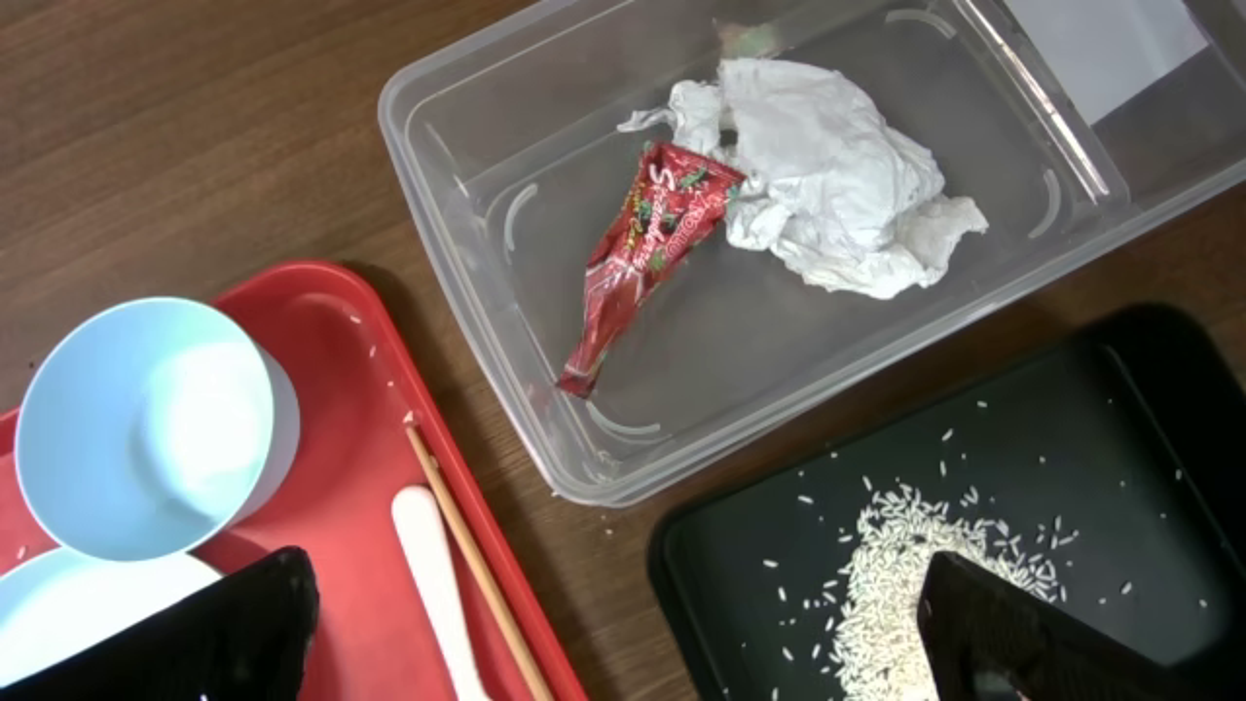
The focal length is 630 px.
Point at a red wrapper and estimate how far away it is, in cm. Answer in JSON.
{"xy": [643, 246], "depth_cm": 31.5}
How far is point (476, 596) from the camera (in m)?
0.303
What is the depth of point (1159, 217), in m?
0.247
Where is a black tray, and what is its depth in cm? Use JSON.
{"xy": [1169, 390], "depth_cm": 30.5}
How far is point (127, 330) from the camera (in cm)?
30.0
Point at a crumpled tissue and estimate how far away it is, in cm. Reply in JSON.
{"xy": [828, 166], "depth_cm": 27.4}
